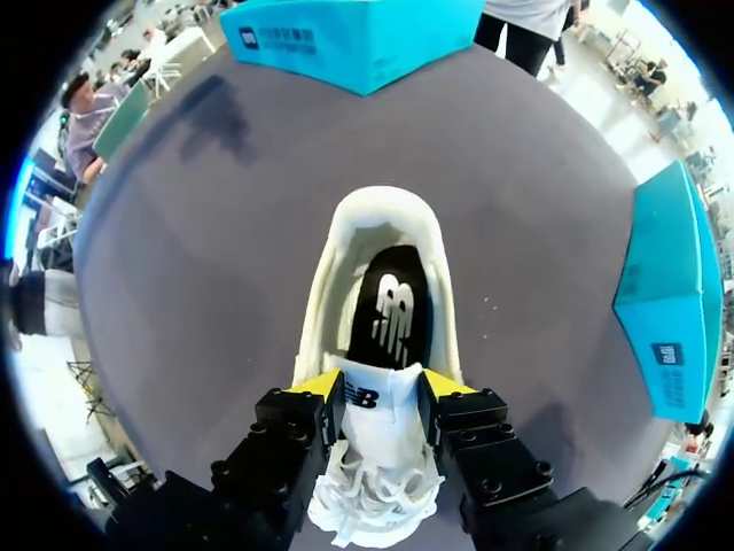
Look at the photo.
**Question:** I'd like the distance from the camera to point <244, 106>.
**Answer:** 23.6 cm.

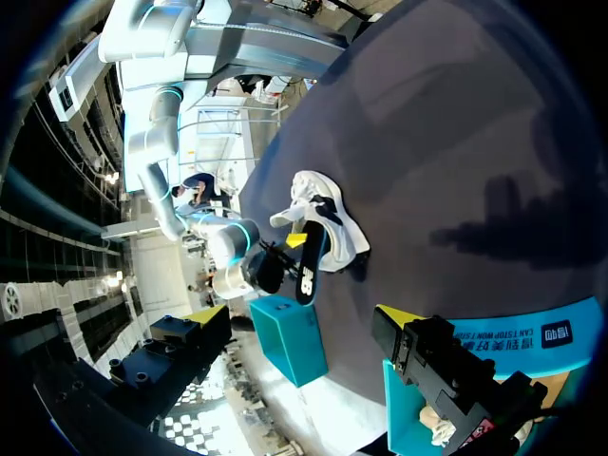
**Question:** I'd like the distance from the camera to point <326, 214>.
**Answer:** 42.0 cm.

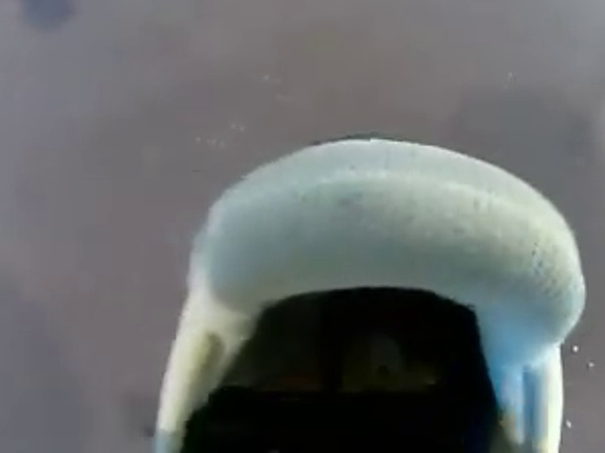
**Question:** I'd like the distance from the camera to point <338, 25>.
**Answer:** 16.8 cm.

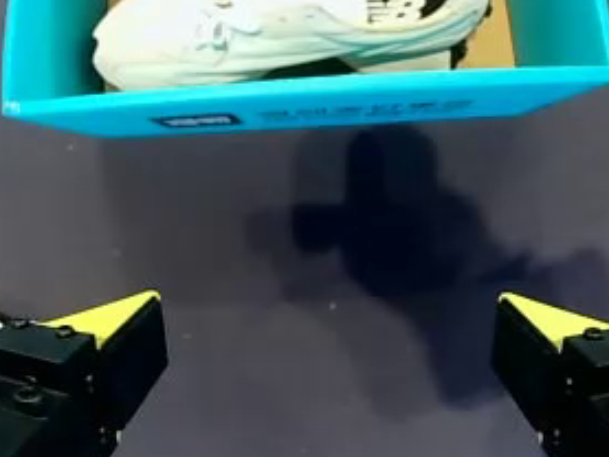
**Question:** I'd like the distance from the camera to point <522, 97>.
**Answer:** 26.3 cm.

